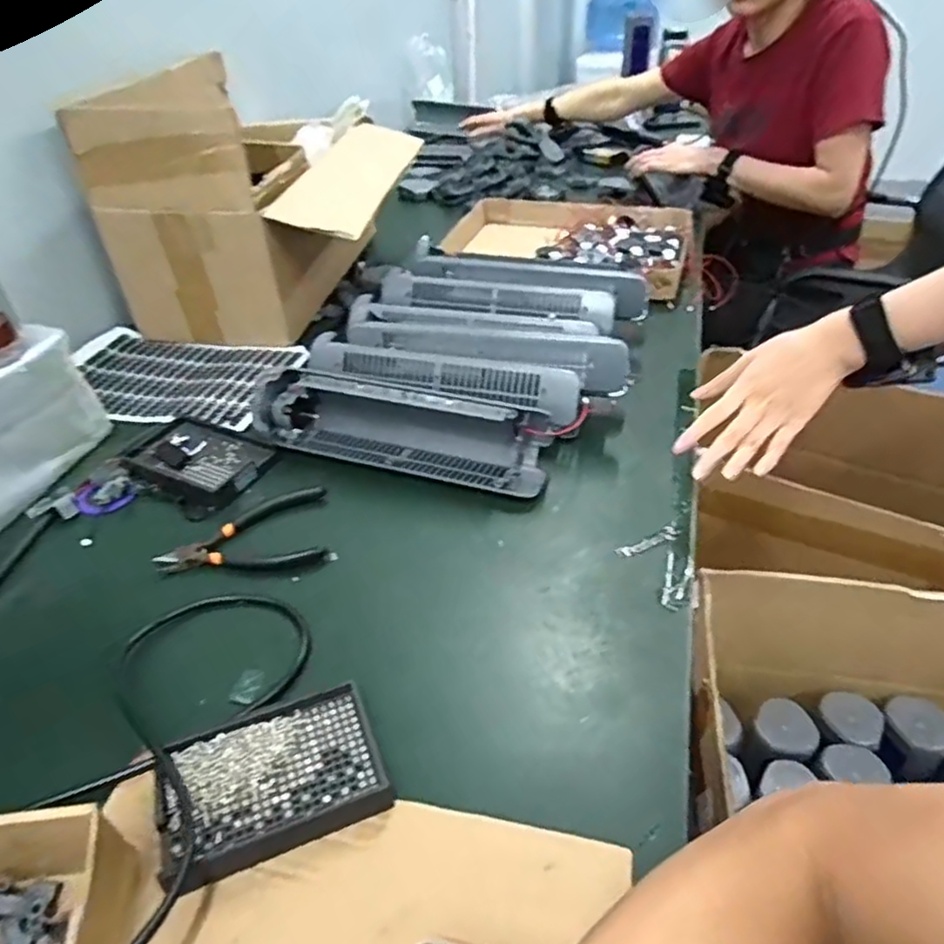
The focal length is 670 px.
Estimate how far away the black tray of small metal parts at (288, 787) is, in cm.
42.3
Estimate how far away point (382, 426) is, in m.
0.65
